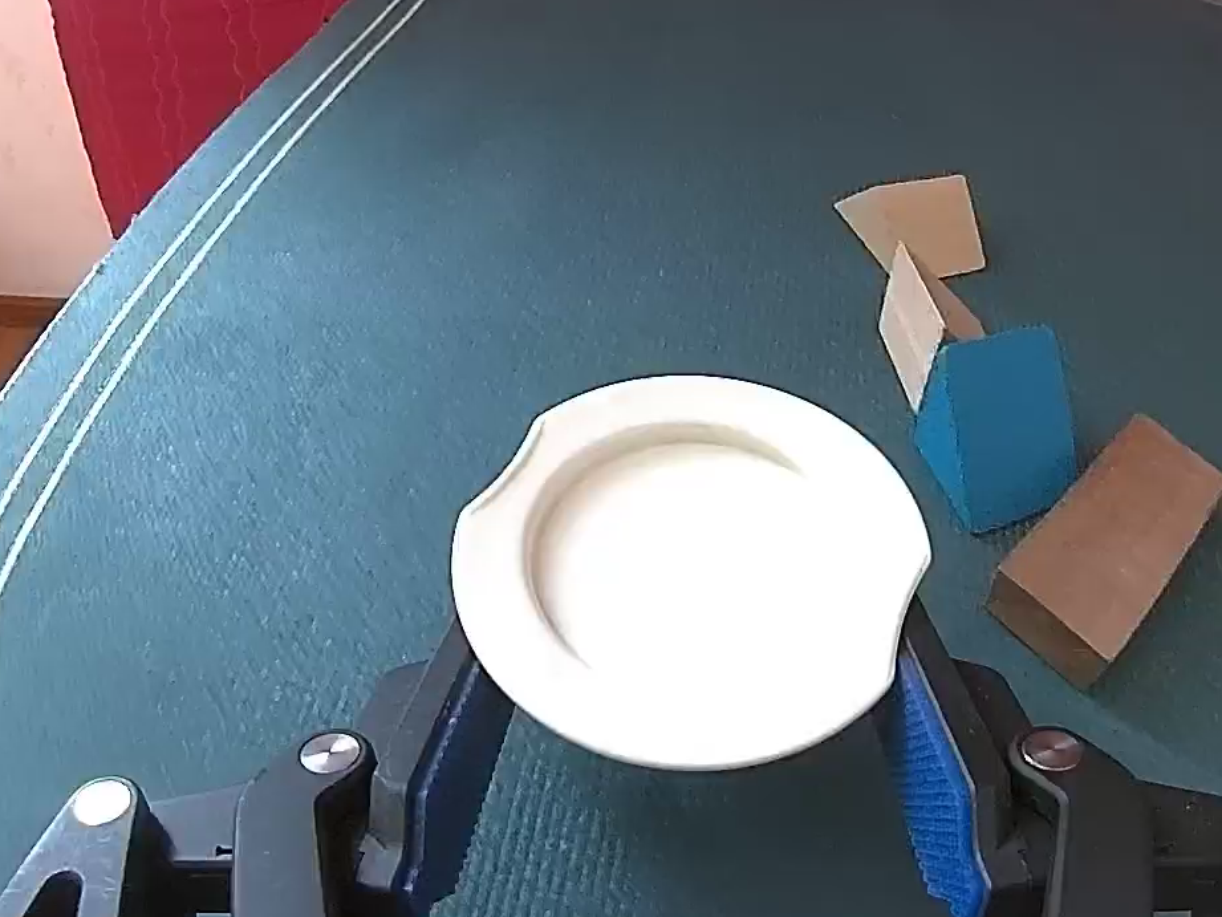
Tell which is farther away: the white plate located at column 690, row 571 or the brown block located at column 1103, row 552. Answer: brown block
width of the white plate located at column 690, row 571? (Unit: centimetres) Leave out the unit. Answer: 6
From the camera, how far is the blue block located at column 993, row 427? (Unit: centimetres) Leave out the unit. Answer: 16
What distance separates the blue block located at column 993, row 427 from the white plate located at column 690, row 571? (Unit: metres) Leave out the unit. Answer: 0.08
